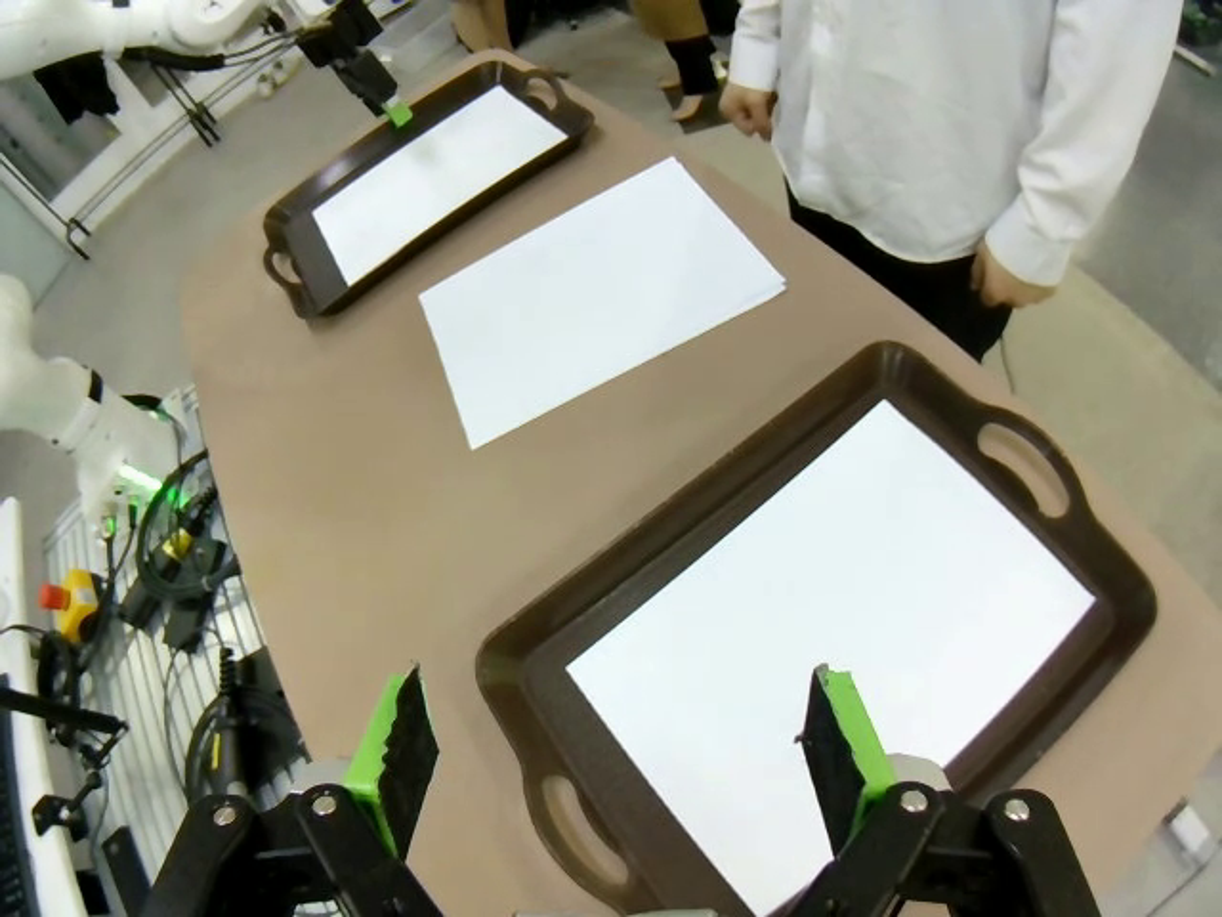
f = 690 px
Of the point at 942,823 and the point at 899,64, the point at 942,823 is higher.
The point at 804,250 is zero centimetres above the table.
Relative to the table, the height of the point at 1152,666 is zero centimetres.
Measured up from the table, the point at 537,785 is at three centimetres.
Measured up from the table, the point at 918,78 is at nine centimetres.
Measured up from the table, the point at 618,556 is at two centimetres.
